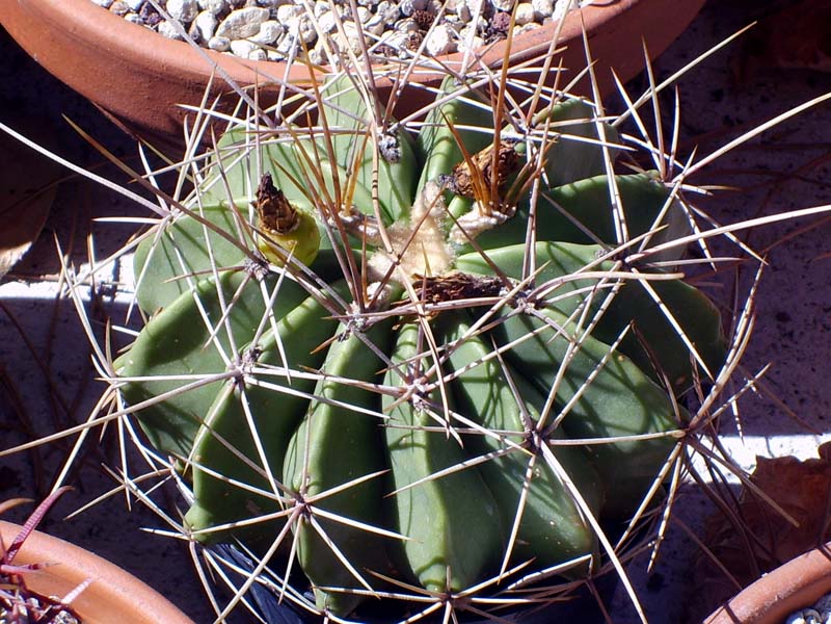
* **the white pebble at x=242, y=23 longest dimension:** 1.4cm
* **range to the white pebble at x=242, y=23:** 34.0cm
